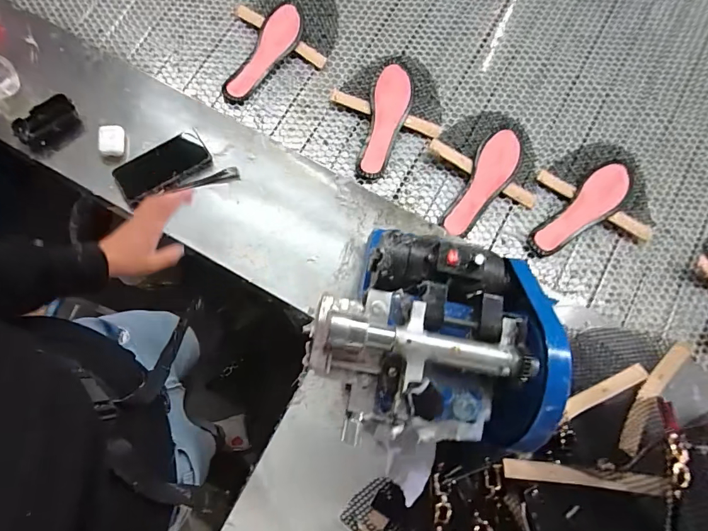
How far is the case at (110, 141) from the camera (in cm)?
71.1
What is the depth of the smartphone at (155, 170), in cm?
70.4
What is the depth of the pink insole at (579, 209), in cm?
72.2
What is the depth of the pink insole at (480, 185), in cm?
72.6
